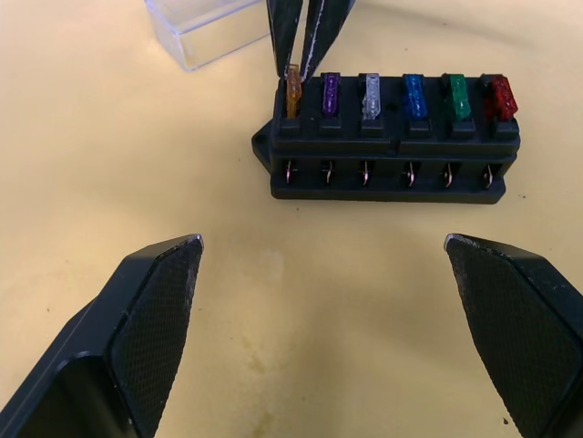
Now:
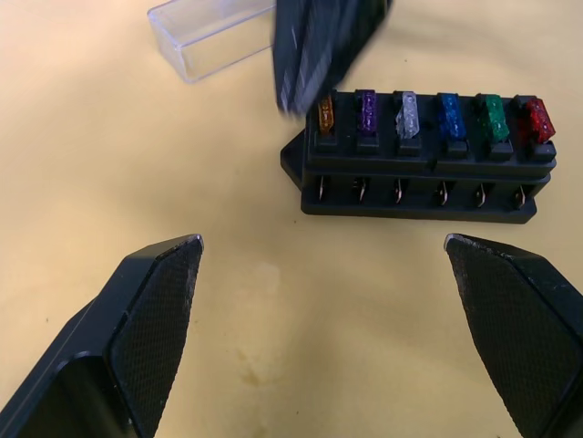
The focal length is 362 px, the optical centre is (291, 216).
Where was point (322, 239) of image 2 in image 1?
[297, 227]
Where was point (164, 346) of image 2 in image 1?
on the gripper
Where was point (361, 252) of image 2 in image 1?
[336, 238]
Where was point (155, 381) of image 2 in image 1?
on the gripper
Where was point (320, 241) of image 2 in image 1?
[295, 229]
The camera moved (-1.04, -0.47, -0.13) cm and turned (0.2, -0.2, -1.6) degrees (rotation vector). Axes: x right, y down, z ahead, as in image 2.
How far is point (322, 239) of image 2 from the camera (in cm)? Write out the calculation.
In image 1: (297, 227)
Lens distortion: small
With the camera's turn undone = (297, 227) rotated by (-0.2, 0.2, 1.6) degrees = (298, 228)
Parallax in x = 298 - 322 = -24 px
Pixels from centre = 298 - 291 = 7 px
Depth = (focal length * move right - pixels from centre * move ahead) / parallax = (362 * (-1.04) - 7 * (-0.13)) / (-24) = (-376.48 - (-0.91)) / (-24) = -375.57 / (-24) = 15.6 cm
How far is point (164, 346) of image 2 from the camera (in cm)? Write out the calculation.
In image 1: it moves with the camera, so can't triangulate
Depth by eye ~ 7.4 cm
